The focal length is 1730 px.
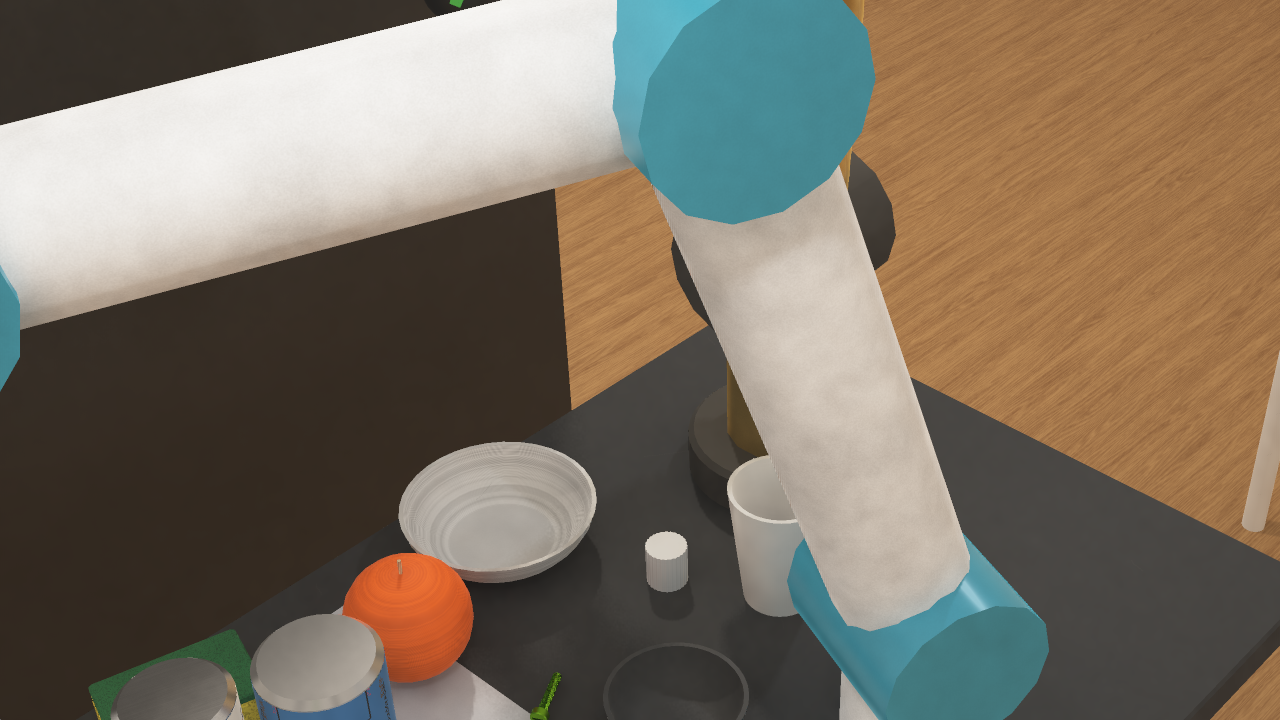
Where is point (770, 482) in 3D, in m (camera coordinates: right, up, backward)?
(0.085, -0.080, -1.123)

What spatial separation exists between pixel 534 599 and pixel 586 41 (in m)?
0.616

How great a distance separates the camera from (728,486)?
1093mm

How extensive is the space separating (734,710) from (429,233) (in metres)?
0.596

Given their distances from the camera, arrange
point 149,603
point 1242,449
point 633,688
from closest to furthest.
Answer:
point 633,688 → point 149,603 → point 1242,449

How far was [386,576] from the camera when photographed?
1.057m

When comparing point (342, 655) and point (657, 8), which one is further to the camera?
point (342, 655)

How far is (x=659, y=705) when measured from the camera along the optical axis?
3.475 feet

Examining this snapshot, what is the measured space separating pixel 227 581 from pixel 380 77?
3.194ft

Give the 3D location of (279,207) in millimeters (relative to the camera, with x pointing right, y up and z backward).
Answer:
(-122, 52, -584)

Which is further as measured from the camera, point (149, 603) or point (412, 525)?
point (149, 603)

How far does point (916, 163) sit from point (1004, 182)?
0.158 metres

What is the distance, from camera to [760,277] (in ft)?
2.169

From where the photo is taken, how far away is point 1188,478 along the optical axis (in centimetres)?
229.6

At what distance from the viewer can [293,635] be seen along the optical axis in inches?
38.14

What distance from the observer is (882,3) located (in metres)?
3.531

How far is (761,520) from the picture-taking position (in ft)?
3.495

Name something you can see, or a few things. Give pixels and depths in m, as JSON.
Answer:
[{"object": "bolt", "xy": [546, 699], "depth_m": 1.059}]
